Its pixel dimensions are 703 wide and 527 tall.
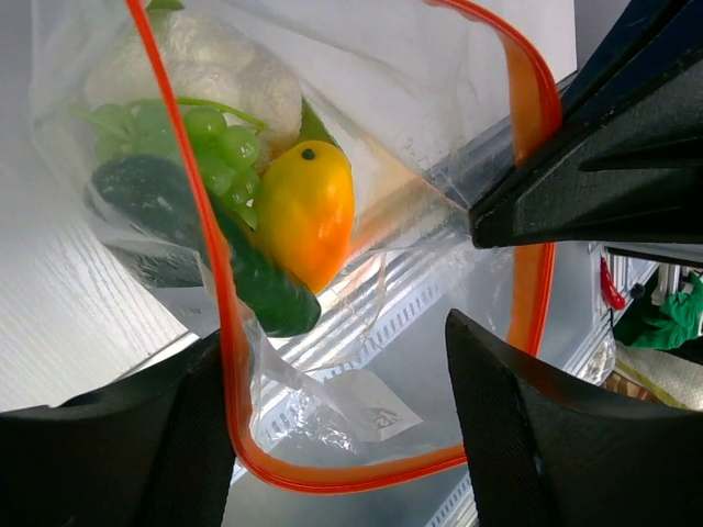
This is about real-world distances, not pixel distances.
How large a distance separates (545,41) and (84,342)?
2.085ft

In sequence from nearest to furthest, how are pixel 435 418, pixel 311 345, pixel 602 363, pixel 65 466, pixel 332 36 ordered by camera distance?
pixel 65 466 < pixel 332 36 < pixel 311 345 < pixel 435 418 < pixel 602 363

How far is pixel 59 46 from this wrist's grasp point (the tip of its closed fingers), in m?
0.233

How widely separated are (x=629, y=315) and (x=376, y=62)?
4.314 feet

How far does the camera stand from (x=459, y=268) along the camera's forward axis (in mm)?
547

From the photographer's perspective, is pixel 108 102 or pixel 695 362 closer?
pixel 108 102

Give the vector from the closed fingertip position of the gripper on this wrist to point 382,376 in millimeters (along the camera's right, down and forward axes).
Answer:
(37, 115, 346)

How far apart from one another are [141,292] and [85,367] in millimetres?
62

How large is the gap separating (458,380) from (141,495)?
9.4cm

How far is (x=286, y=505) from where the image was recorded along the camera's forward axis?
0.438 metres

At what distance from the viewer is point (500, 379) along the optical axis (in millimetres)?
95

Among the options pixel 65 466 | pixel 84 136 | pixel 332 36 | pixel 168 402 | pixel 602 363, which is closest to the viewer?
pixel 65 466

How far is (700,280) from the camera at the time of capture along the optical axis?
49.28 inches

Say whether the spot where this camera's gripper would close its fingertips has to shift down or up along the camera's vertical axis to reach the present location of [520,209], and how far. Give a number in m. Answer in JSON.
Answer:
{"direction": "up", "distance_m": 0.032}

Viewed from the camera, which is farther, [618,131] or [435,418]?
[435,418]

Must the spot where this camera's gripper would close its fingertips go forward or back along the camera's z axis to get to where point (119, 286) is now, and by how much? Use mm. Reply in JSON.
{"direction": "forward", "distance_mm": 145}

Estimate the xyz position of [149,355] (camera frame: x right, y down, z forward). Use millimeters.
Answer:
(-153, 71, 320)

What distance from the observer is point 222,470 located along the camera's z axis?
4.32 inches

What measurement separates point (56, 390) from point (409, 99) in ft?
1.261

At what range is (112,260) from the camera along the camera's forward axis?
28.9 centimetres

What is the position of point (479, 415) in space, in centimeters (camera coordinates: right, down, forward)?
(3.3, 4.0, 11.1)

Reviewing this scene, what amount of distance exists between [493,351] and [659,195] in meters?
0.059

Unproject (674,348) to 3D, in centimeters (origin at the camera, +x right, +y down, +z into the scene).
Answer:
(103.8, 28.3, 134.8)

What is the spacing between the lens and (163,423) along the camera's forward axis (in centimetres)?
7.6

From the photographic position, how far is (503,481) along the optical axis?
93 millimetres

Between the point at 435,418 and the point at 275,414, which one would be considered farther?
the point at 435,418

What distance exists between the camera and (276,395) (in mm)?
403
